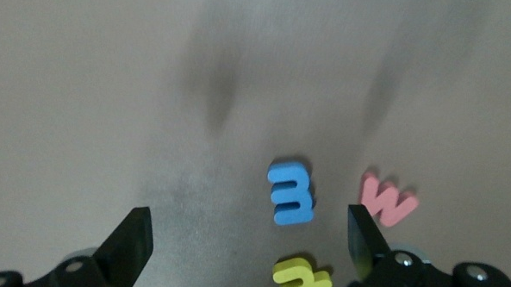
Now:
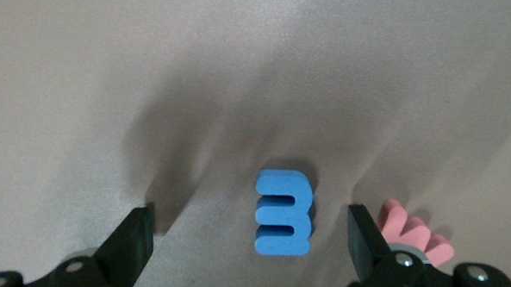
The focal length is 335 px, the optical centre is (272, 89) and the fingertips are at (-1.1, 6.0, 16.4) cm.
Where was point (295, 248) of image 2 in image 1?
[303, 217]
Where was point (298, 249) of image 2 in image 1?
[305, 217]
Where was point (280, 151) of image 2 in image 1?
[281, 150]
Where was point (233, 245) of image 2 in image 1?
[259, 222]
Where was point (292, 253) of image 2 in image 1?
[302, 221]
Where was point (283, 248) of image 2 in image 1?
[294, 218]
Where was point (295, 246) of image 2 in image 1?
[303, 216]
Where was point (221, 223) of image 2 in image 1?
[248, 207]
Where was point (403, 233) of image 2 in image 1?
[378, 195]
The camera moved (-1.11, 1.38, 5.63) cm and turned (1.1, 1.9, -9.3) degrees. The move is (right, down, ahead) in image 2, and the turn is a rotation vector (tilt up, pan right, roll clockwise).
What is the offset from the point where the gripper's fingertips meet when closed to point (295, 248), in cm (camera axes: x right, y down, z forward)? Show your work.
Match in image 1: (303, 217)
Lens distortion: small
Without the rotation = (303, 217) rotated by (-1.1, -1.9, 9.3) degrees = (270, 227)
Shift in x = 270 - 295 = -25 px
Pixels from centre = 270 - 272 = -2 px
Depth = (focal length * move right - pixels from centre * move ahead) / shift = (335 * (-1.11) - (-2) * 5.63) / (-25) = (-371.85 - (-11.26)) / (-25) = -360.59 / (-25) = 14.4 cm
Right of the camera = (x - centre x) * depth / focal length = (295 - 272) * 14.4 / 335 = 1.0 cm
Down from the camera = (y - centre y) * depth / focal length = (248 - 89) * 14.4 / 335 = 6.8 cm
Offset = (right, down, depth) - fingertips = (1.0, 6.8, 14.4) - (-1.1, 6.0, 16.4) = (2.1, 0.8, -2.0) cm
Would closing now pinch that exact spot? maybe
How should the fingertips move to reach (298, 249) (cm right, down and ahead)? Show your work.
Match in image 1: (305, 217)
Lens distortion: small
Without the rotation = (305, 217) rotated by (-1.1, -1.9, 9.3) degrees = (272, 227)
Shift in x = 272 - 298 = -26 px
Pixels from centre = 272 - 272 = 0 px
Depth = (focal length * move right - pixels from centre * move ahead) / shift = (335 * (-1.11) - 0 * 5.63) / (-26) = (-371.85 - 0) / (-26) = -371.85 / (-26) = 14.3 cm
Right of the camera = (x - centre x) * depth / focal length = (298 - 272) * 14.3 / 335 = 1.1 cm
Down from the camera = (y - centre y) * depth / focal length = (249 - 89) * 14.3 / 335 = 6.8 cm
Offset = (right, down, depth) - fingertips = (1.1, 6.8, 14.3) - (-1.1, 6.0, 16.4) = (2.2, 0.8, -2.1) cm
Would closing now pinch that exact spot? maybe
